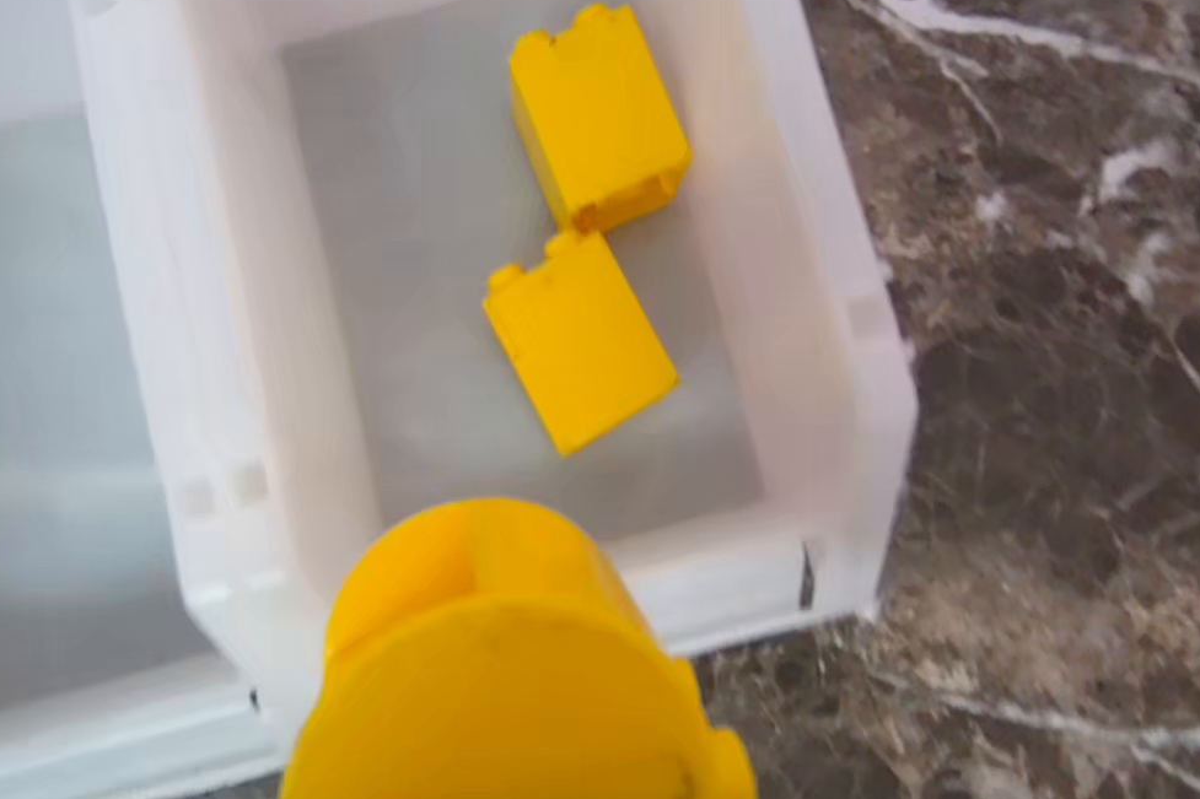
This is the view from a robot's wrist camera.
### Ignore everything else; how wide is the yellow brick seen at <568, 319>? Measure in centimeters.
3.3 cm.

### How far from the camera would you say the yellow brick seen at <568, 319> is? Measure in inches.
7.7 in.

